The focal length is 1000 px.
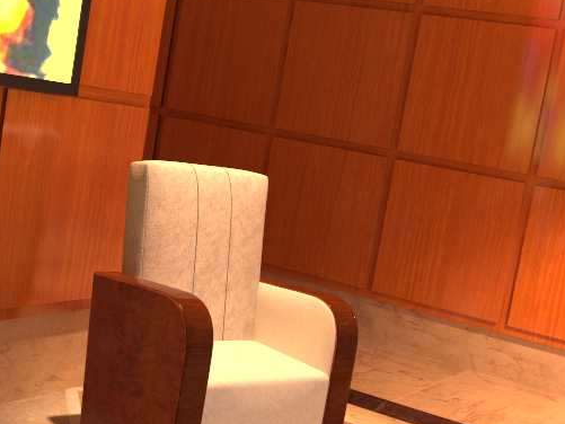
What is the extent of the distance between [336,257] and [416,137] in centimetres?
83

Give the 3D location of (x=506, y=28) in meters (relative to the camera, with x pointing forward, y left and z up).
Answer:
(5.22, -1.17, 0.96)

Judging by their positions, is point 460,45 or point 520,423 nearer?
point 520,423

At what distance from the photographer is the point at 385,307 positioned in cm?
562

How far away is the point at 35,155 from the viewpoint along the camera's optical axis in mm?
3453

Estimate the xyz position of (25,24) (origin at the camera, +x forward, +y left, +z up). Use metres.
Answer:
(3.21, 0.82, 0.60)

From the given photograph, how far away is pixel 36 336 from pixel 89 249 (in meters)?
0.38

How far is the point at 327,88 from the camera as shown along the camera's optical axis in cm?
574

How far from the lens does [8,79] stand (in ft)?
10.5

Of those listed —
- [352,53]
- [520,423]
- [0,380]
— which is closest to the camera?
[0,380]

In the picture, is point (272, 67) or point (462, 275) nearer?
point (462, 275)

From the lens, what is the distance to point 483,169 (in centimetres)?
531

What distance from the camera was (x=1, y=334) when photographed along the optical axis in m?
3.53

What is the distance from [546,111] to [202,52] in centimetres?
217

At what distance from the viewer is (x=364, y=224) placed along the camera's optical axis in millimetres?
5628

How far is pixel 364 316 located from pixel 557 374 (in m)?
1.13

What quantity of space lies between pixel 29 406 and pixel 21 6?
1.42 metres

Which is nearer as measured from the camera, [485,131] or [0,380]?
[0,380]

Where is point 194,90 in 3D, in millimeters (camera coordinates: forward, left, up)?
(6205, 542, 748)

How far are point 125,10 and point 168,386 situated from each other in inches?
58.0

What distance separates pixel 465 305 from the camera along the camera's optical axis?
17.5 feet

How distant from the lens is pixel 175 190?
3.38 m

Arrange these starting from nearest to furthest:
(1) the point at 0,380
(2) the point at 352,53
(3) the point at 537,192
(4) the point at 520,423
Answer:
(1) the point at 0,380, (4) the point at 520,423, (3) the point at 537,192, (2) the point at 352,53
